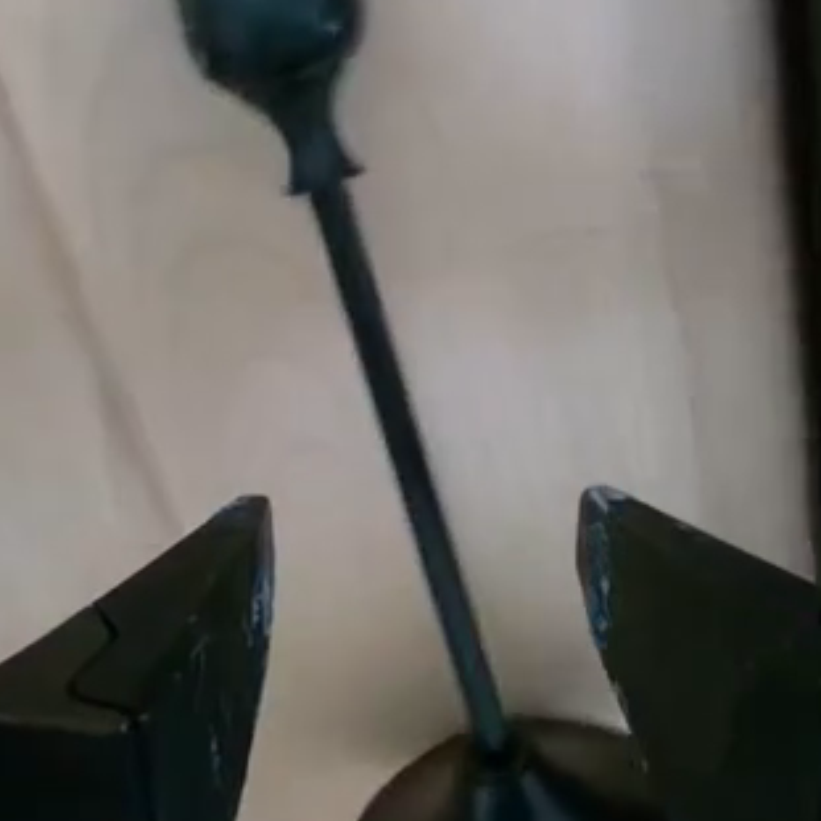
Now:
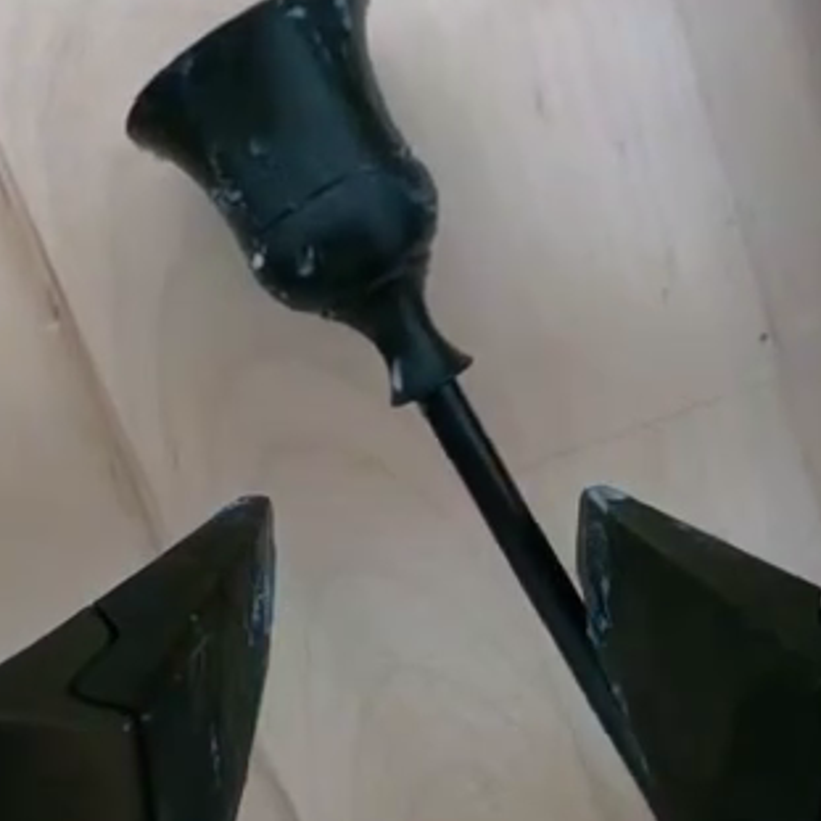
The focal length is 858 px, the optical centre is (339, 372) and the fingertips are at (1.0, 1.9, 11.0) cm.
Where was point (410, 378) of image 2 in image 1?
[302, 174]
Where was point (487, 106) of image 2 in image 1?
out of view
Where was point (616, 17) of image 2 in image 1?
out of view
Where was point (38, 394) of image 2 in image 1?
out of view
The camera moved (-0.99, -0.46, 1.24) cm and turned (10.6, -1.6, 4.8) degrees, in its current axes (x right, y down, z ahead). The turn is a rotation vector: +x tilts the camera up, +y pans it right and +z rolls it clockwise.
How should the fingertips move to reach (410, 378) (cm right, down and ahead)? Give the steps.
Same point in image 1: (302, 174)
Lens distortion: small
With the camera's turn undone = (302, 174) rotated by (-10.6, 1.6, -4.8) degrees = (317, 339)
Disparity in x = 317 - 410 = -93 px
Pixels from centre = 317 - 339 = -22 px
Depth = (focal length * move right - pixels from centre * move ahead) / disparity = (858 * (-0.99) - (-22) * 1.24) / (-93) = (-849.42 - (-27.28)) / (-93) = -822.14 / (-93) = 8.8 cm
Right of the camera = (x - centre x) * depth / focal length = (410 - 339) * 8.8 / 858 = 0.7 cm
Down from the camera = (y - centre y) * depth / focal length = (378 - 372) * 8.8 / 858 = 0.1 cm
Offset = (right, down, depth) - fingertips = (0.7, 0.1, 8.8) - (1.0, 1.9, 11.0) = (-0.3, -1.8, -2.2) cm
Between the fingers? no
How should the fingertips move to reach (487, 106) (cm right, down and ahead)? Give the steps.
Same point in image 1: out of view, so can't triangulate
Estimated depth ≈ 10.9 cm
Right of the camera = (x - centre x) * depth / focal length = (487 - 339) * 10.9 / 858 = 1.9 cm
Down from the camera = (y - centre y) * depth / focal length = (106 - 372) * 10.9 / 858 = -3.4 cm
Offset = (right, down, depth) - fingertips = (1.9, -3.4, 10.9) - (1.0, 1.9, 11.0) = (0.9, -5.3, -0.1) cm
Between the fingers? no
